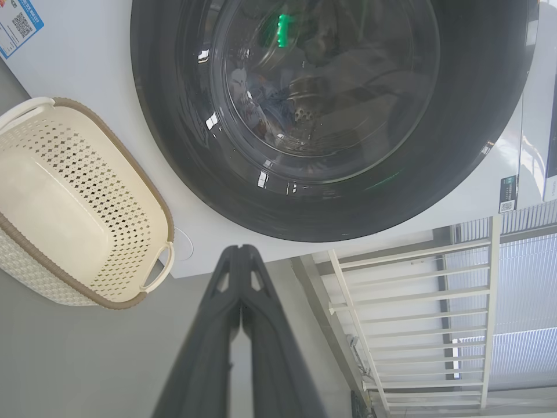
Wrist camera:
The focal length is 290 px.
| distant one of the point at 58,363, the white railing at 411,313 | The white railing at 411,313 |
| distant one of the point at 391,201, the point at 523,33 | The point at 391,201 |
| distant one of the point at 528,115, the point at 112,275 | The point at 112,275 |
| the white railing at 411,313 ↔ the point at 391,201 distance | 1.532 m |
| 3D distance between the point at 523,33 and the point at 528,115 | 0.119 m |
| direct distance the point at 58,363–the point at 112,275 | 0.144 m |
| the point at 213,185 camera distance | 0.439 m |
